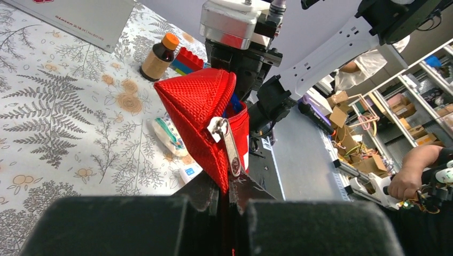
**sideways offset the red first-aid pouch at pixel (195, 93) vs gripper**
0.010 m left

